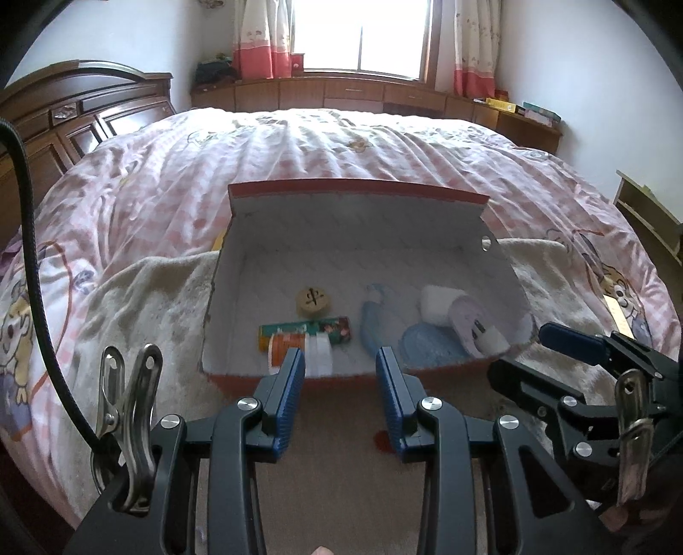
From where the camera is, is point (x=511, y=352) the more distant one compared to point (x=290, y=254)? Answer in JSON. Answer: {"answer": false}
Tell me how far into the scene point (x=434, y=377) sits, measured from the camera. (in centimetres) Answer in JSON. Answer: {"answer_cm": 18.6}
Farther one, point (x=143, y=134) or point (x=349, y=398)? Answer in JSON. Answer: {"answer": "point (x=143, y=134)"}
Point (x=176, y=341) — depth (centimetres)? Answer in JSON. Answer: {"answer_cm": 21.1}
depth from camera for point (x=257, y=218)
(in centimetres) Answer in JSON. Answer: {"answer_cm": 25.2}
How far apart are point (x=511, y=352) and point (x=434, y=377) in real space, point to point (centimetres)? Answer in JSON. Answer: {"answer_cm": 7.1}
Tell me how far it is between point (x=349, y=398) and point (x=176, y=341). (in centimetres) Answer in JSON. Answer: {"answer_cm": 16.8}
